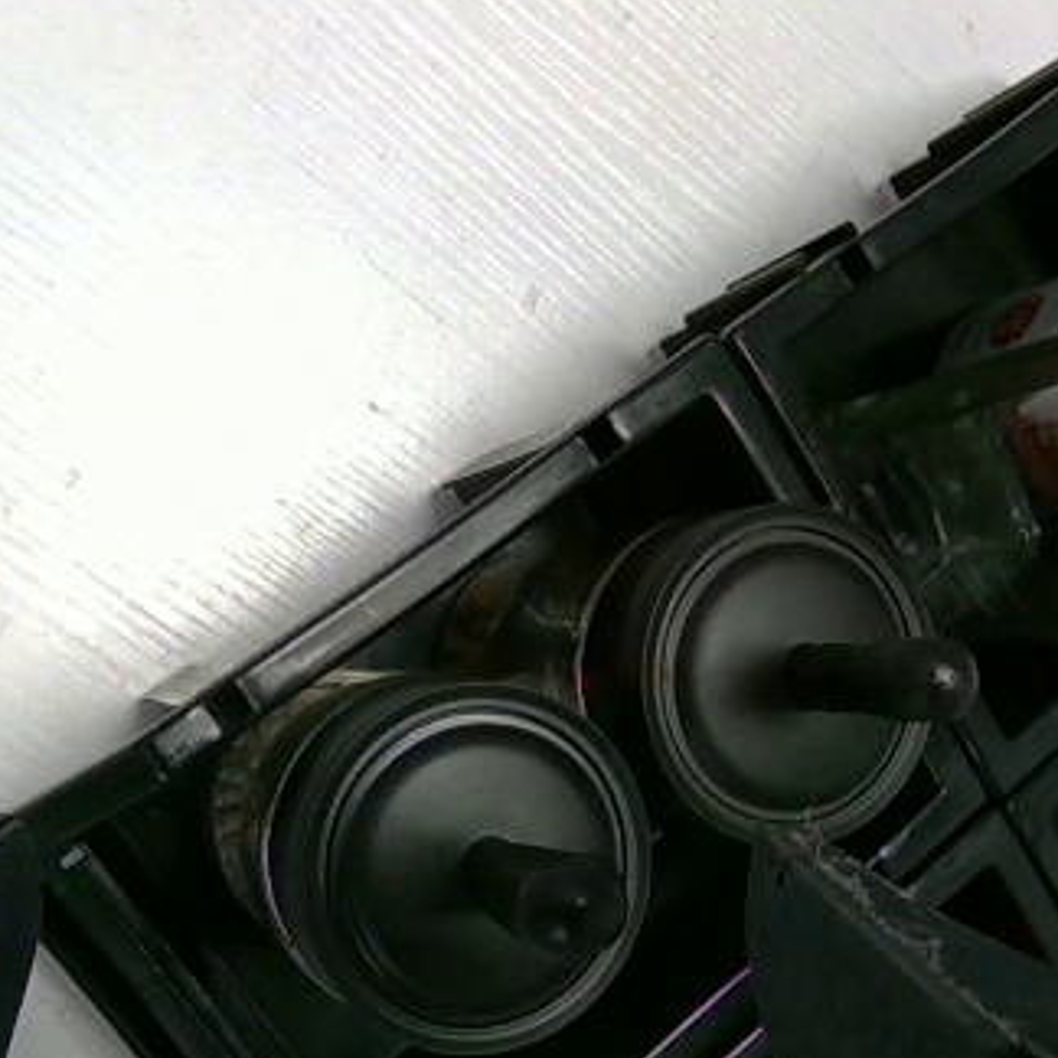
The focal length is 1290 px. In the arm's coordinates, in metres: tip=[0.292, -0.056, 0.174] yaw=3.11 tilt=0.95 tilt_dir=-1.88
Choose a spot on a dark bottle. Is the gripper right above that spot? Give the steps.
Dark bottle: pixel (439, 837)
Spot straight below the gripper: (241, 804)
Gap right in the picture ~ 0.026 m
Gap up in the picture ~ -0.004 m
Picture right, in the arm's axes = (cos(yaw), sin(yaw)) = (cos(3.11), sin(3.11)) = (-1.000, 0.032)
Picture up, in the arm's axes = (-sin(yaw), cos(yaw)) = (-0.032, -1.000)
Move = gap right * picture right + gap up * picture up = 0.026 * (-1.000, 0.032) + (-0.004) * (-0.032, -1.000) = (-0.026, 0.005) m
Target = tip + move = (0.292, -0.056) + (-0.026, 0.005) = (0.266, -0.051) m
Distance to move = sqrt((-0.026)**2 + 0.005**2) = 0.026 m
Lined up (within 0.02 m)? 0.026 >= 0.02, so no
